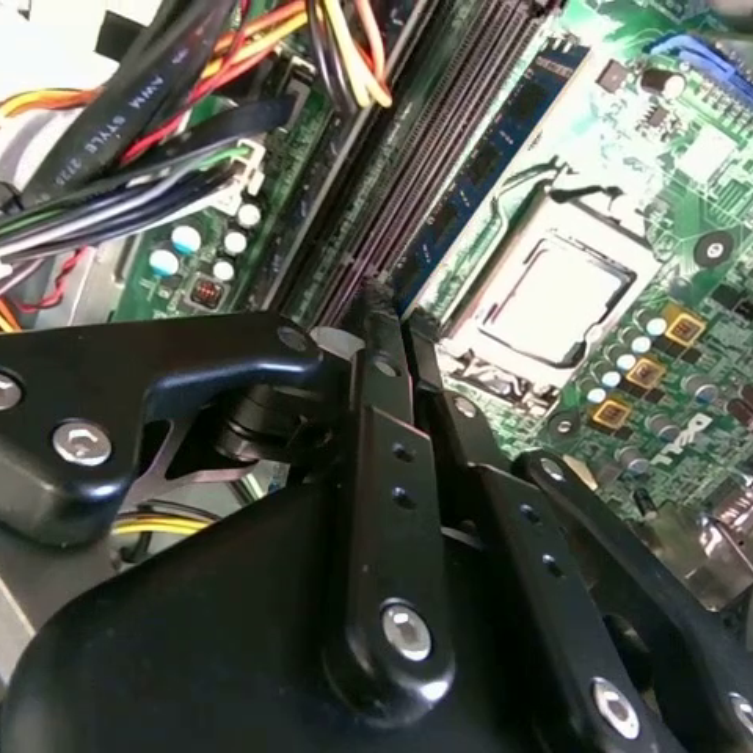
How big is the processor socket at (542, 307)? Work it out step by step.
True size ≈ 5.5 cm
Edge pixels: (500, 367), (608, 217)
Size in the image = √((608 − 500)² + (367 − 217)²) = 185 px
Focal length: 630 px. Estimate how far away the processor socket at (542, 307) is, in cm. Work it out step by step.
Depth = focal length × true size ÷ size in the image = 630 × 5.5 ÷ 185 = 18.7 cm
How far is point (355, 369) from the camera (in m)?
0.12
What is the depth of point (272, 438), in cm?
11.0
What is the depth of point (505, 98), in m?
0.16
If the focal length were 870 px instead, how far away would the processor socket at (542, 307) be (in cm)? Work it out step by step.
Depth = focal length × true size ÷ size in the image = 870 × 5.5 ÷ 185 = 25.9 cm
